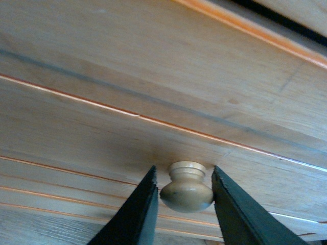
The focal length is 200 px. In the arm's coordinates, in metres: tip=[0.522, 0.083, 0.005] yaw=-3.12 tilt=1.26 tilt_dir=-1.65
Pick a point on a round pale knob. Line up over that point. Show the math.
Round pale knob: pixel (187, 193)
Where the gripper would land: (179, 170)
Offset right in the image ~ 0.000 m
Offset up in the image ~ -0.015 m
Image right, in the arm's axes = (cos(yaw), sin(yaw)) = (cos(-3.12), sin(-3.12)) = (-1.000, -0.022)
Image up, in the arm's axes = (-sin(yaw), cos(yaw)) = (0.022, -1.000)
Move = offset right * image right + offset up * image up = 0.000 * (-1.000, -0.022) + (-0.015) * (0.022, -1.000) = (0.000, 0.015) m
Target = tip + move = (0.522, 0.083) + (0.000, 0.015) = (0.522, 0.098) m
Length of the move = sqrt(0.000**2 + 0.015**2) = 0.015 m
Lined up already (within 0.02 m)? 0.015 < 0.02, so yes
